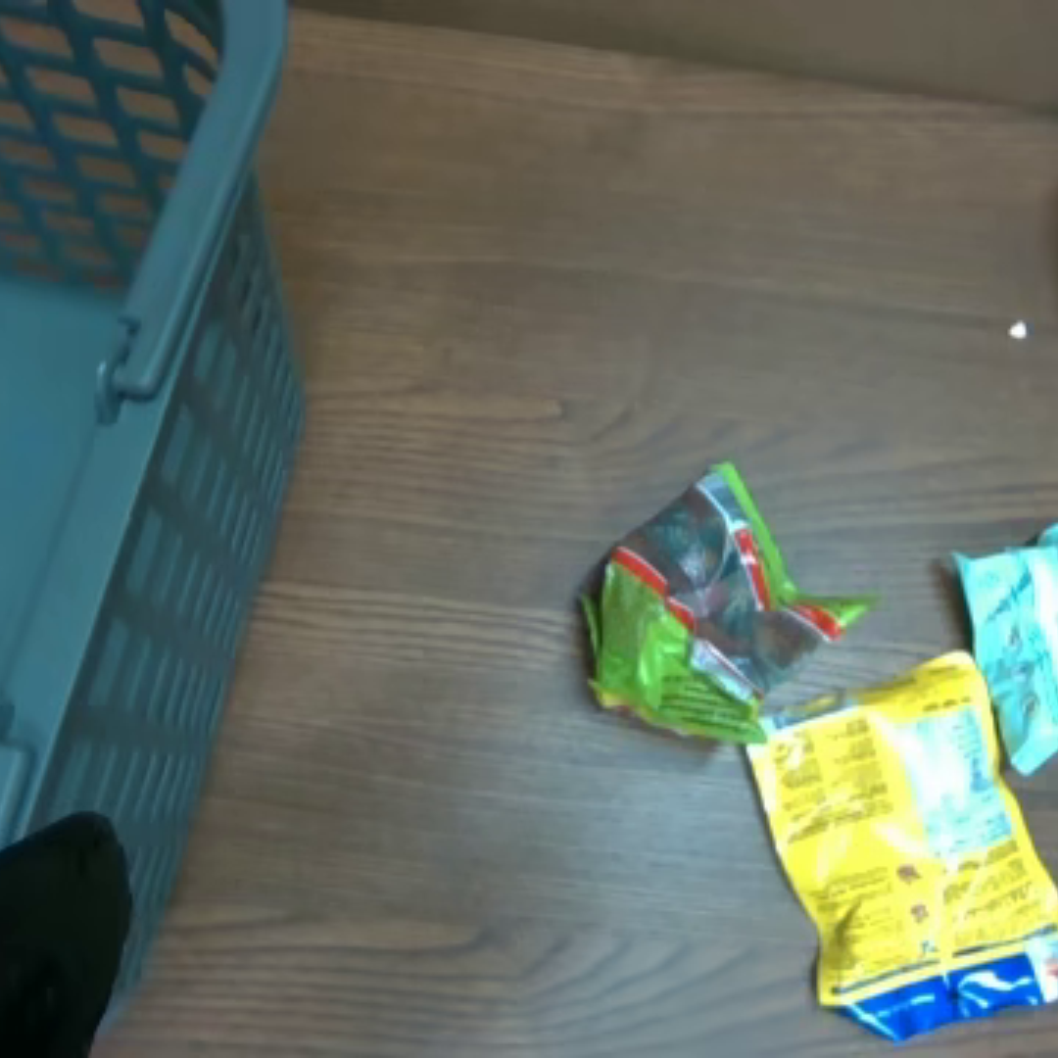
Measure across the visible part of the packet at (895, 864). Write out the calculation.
Actual size: about 12.5 cm
Opposite edges: (800, 898), (1022, 821)
Size in pixels = sqrt((1022 - 800)^2 + (898 - 821)^2) = 235 px
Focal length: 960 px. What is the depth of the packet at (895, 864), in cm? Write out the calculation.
Depth = focal length * actual size / size in pixels = 960 * 12.5 / 235 = 51.1 cm
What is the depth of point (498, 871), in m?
0.479
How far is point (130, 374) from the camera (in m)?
0.245
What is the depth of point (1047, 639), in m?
0.504
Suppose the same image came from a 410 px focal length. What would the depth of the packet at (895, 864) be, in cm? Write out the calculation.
Depth = focal length * actual size / size in pixels = 410 * 12.5 / 235 = 21.8 cm
